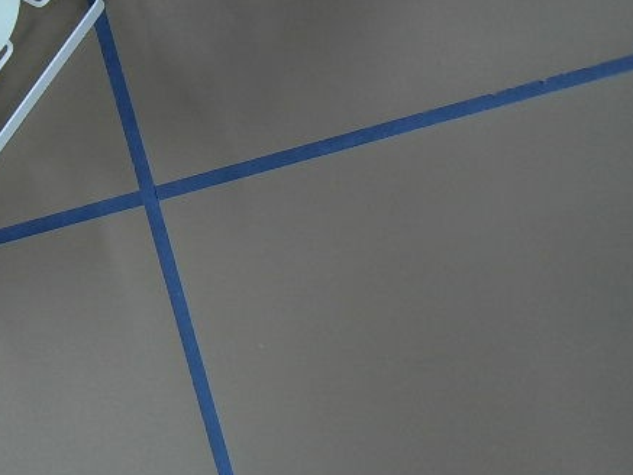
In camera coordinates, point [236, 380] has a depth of 17.4 inches.
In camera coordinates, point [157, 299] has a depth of 17.3 inches.
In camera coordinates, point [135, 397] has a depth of 17.3 inches.
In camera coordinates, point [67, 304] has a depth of 17.3 inches.
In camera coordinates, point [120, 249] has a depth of 17.3 inches.
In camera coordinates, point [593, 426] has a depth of 17.6 inches.
